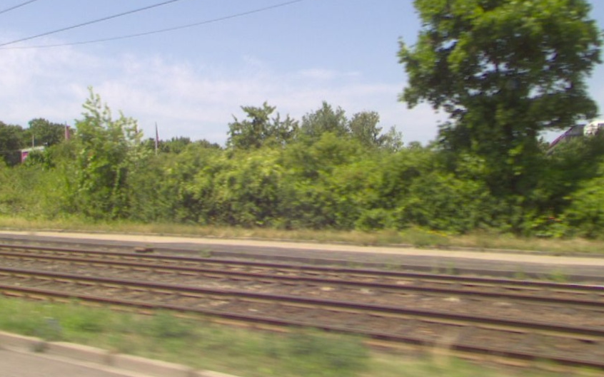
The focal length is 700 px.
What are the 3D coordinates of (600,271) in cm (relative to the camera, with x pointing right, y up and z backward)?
(569, -153, -1389)

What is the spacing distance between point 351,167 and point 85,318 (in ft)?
55.5

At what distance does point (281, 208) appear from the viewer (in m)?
24.1

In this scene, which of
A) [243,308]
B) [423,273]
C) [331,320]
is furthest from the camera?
[423,273]

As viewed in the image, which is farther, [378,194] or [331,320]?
[378,194]

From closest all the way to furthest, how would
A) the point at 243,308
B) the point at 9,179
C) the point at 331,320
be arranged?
the point at 331,320 < the point at 243,308 < the point at 9,179

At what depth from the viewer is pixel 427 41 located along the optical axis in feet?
68.0

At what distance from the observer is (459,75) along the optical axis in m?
22.1

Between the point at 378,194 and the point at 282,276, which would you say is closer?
the point at 282,276

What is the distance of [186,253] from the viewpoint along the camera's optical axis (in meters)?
17.4

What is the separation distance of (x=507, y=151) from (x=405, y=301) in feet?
35.3

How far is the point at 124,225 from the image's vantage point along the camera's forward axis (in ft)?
91.0

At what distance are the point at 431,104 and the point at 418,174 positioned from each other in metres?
2.12

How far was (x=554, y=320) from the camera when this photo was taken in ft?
30.1

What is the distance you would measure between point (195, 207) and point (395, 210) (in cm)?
816

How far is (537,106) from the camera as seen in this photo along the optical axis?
62.3 feet

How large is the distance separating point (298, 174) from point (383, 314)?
49.2 feet

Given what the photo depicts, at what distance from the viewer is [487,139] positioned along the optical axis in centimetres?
2011

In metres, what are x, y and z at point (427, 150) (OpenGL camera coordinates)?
(3.76, 1.11, -21.65)

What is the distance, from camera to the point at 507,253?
18583 millimetres

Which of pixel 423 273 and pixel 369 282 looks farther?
pixel 423 273

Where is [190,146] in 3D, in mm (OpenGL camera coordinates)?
(-4331, 1570, -26875)

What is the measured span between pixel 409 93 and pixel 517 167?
3.90 metres
